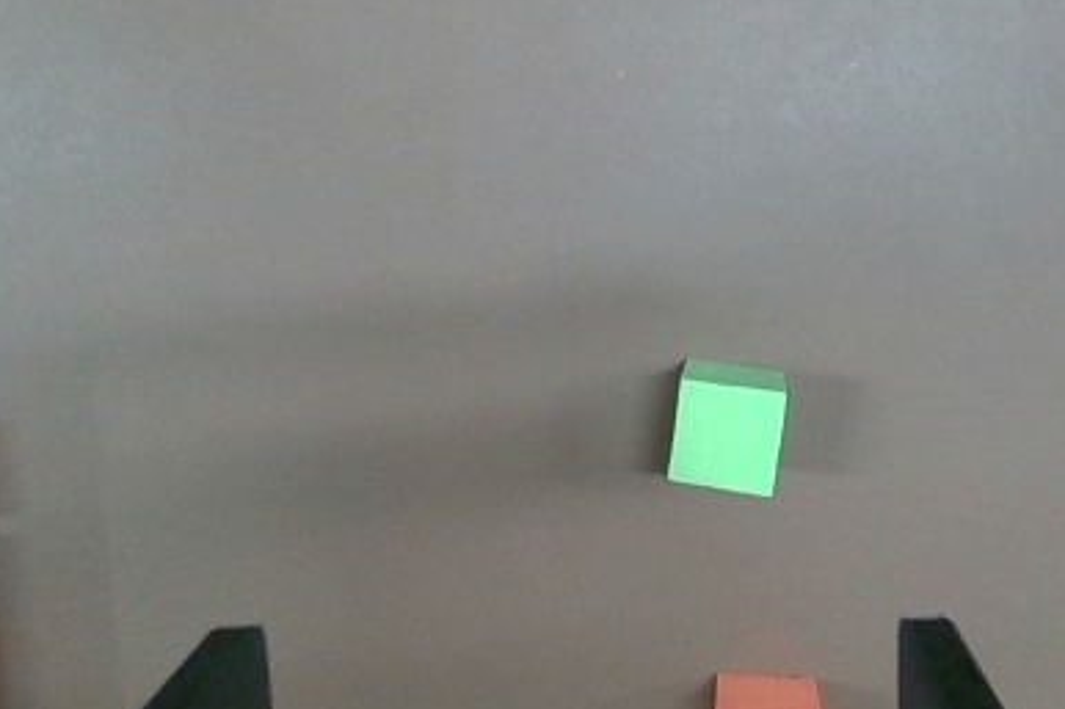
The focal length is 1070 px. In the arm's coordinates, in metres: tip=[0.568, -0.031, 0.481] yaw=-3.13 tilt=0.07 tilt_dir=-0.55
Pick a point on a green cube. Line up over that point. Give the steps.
Green cube: at (727, 406)
Spot straight below the gripper: (680, 283)
Error right in the picture ≈ 0.027 m
Error up in the picture ≈ -0.063 m
Picture right, in the arm's axes = (cos(yaw), sin(yaw)) = (cos(-3.13), sin(-3.13)) = (-1.000, -0.012)
Picture up, in the arm's axes = (-sin(yaw), cos(yaw)) = (0.012, -1.000)
Move = error right * picture right + error up * picture up = 0.027 * (-1.000, -0.012) + (-0.063) * (0.012, -1.000) = (-0.028, 0.063) m
Goal = tip + move = (0.568, -0.031) + (-0.028, 0.063) = (0.540, 0.032) m
Distance to move = sqrt((-0.028)^2 + 0.063^2) = 0.069 m
Lined up before moving (within 0.02 m)? 0.069 >= 0.02, so no
